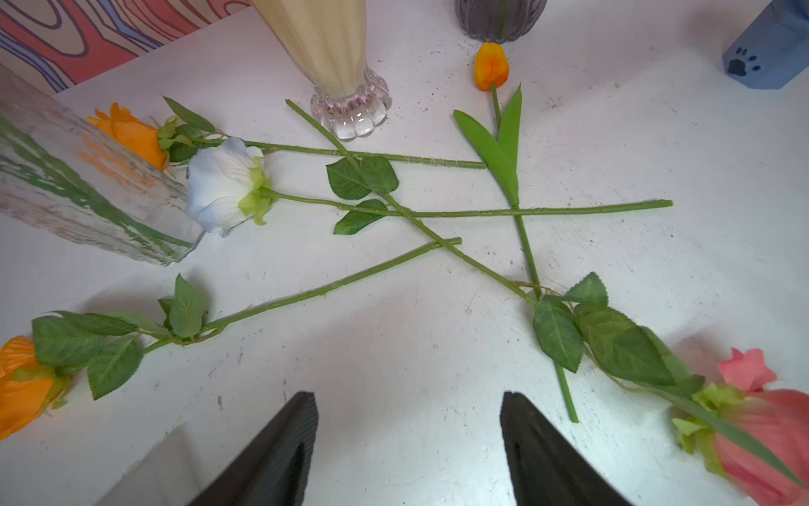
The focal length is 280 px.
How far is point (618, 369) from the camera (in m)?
0.181
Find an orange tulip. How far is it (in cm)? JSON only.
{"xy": [490, 60], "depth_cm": 28.4}
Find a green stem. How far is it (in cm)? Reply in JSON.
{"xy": [279, 302], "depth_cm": 25.1}
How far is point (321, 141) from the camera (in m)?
0.310
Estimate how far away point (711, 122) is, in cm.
26.4
